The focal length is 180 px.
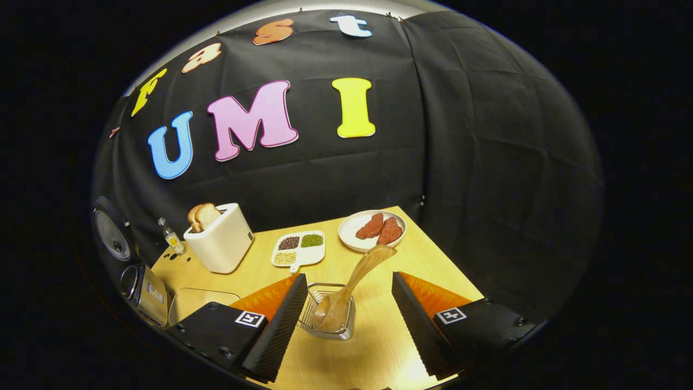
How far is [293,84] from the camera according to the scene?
50.8 centimetres

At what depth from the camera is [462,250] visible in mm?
691

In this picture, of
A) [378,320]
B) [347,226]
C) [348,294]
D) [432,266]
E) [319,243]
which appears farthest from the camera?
[347,226]

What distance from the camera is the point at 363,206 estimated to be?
775 millimetres

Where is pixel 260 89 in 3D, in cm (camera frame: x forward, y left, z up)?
(47.5, 33.6, 47.9)

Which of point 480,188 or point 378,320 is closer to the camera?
point 378,320

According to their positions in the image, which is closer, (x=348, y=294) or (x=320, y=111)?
(x=348, y=294)

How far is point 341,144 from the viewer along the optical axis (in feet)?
2.140

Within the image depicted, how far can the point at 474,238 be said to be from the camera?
629mm

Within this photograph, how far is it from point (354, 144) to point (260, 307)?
677mm

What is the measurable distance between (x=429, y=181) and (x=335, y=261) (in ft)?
2.128

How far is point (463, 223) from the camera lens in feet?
2.221

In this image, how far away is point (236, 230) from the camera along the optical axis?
453mm

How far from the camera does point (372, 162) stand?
0.713 m

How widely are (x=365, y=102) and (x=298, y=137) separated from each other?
1.061ft

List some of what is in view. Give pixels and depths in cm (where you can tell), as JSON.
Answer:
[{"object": "small bottle", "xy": [170, 235]}, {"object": "wire chopstick holder", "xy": [316, 287]}, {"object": "wooden spoon", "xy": [358, 275]}, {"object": "white toaster", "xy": [222, 238], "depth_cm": 37.4}]

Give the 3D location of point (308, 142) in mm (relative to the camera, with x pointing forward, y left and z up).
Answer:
(615, 145, 242)

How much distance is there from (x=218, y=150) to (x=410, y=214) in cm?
96.6
